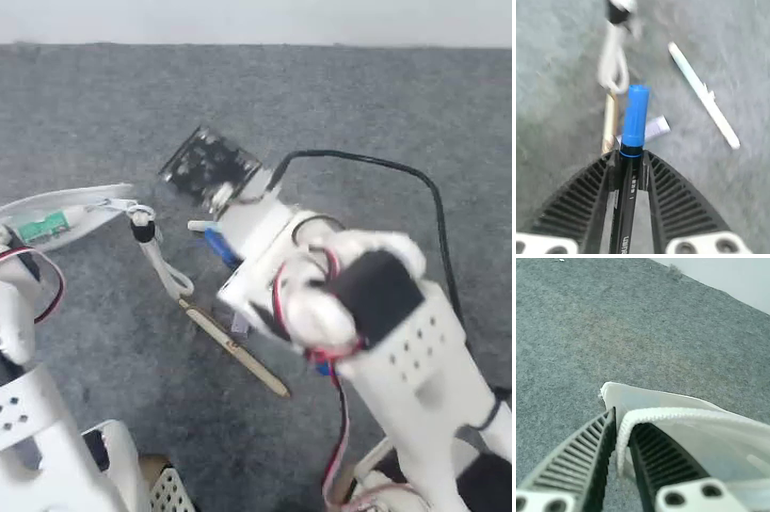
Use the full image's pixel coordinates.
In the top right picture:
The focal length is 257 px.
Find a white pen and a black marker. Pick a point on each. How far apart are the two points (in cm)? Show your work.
White pen: pixel (702, 93), depth ≈ 32.4 cm
Black marker: pixel (635, 114), depth ≈ 12.7 cm
Difference in the image plane ≈ 8.0 cm
Depth difference = 32.4 - 12.7 = 19.7 cm
Straight-line distance = sqrt(difference in the image plane^2 + depth difference^2) = sqrt(8.0^2 + 19.7^2) = 21.3 cm
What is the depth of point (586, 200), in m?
0.097
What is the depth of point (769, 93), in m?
0.343
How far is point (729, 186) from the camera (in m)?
0.314
